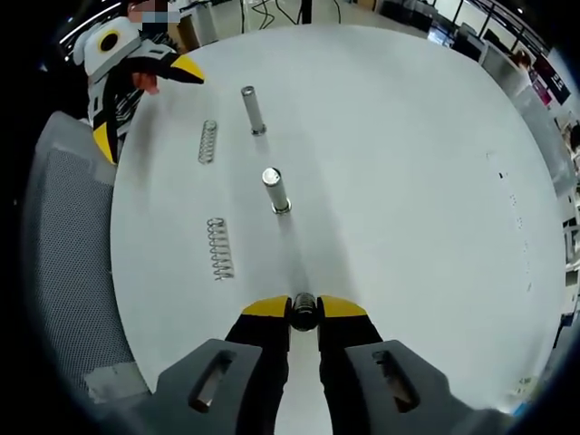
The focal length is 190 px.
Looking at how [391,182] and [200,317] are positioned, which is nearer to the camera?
[200,317]

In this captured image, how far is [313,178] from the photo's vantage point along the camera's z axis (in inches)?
6.67

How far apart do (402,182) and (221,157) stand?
18.3 cm

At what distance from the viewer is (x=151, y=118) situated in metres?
0.213

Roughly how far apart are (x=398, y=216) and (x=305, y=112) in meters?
0.146

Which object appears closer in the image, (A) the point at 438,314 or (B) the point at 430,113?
(A) the point at 438,314

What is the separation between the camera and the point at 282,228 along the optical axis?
157 mm

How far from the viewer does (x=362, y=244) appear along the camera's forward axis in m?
0.151

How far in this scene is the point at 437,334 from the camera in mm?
121

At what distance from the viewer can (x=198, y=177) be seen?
174 mm

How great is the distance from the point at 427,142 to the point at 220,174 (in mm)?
237

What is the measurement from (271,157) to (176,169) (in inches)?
4.32

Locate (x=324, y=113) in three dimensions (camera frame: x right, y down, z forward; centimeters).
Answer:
(3.1, -11.3, 19.3)

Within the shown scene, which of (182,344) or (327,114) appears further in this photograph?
(327,114)

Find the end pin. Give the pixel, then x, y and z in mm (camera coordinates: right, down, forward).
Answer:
[303, 314], at (3, 59, 103)

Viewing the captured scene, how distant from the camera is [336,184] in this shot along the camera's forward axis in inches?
6.59

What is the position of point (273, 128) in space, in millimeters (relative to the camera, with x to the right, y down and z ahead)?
(-25, -91, 188)

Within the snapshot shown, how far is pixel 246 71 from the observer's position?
22.8cm
